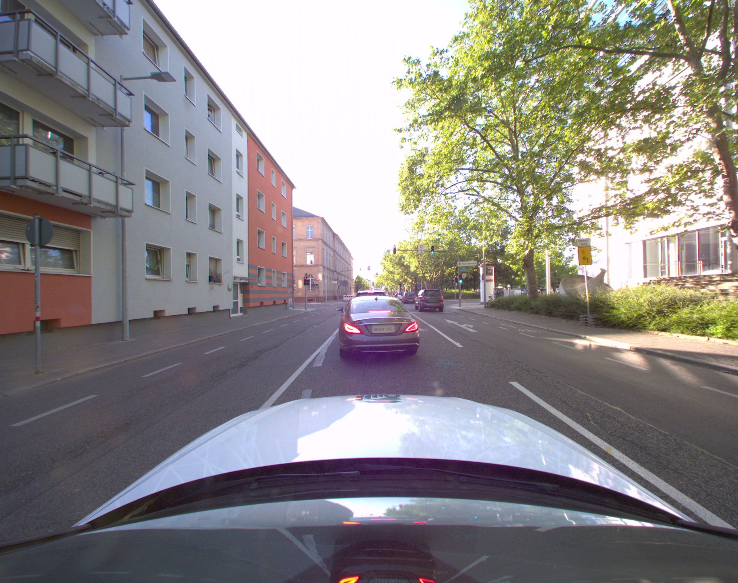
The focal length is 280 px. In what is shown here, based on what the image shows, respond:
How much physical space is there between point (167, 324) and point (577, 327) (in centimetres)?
1649

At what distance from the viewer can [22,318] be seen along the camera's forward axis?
660 cm

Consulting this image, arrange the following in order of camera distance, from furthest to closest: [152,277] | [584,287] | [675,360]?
[584,287] > [152,277] > [675,360]

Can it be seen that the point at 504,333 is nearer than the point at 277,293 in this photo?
Yes

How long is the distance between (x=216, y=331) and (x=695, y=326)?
52.3 feet

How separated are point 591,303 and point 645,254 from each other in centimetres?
1782

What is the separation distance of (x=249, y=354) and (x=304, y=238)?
3959 cm

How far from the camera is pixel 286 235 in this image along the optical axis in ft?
84.9

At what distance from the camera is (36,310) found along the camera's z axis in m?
6.88

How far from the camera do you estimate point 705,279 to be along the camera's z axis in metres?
14.3

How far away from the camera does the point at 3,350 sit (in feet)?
21.0

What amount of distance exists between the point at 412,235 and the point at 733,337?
147 feet

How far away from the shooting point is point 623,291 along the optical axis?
1085 cm

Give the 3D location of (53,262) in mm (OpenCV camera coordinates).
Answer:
(-8915, -745, 7680)

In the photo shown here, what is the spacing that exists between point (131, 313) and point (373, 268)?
130ft

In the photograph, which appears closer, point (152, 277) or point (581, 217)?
point (152, 277)

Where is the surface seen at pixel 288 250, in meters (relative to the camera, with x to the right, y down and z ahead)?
(-8.23, -3.72, 26.59)

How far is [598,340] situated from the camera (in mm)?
8513

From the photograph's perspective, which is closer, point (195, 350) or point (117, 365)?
point (117, 365)

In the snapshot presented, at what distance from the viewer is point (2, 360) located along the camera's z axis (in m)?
6.35

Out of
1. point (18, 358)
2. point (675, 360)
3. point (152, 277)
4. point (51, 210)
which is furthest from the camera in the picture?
point (152, 277)

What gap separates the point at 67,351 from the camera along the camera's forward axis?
24.6 feet

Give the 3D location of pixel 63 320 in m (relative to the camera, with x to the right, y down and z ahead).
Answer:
(-8.44, 0.83, 7.49)
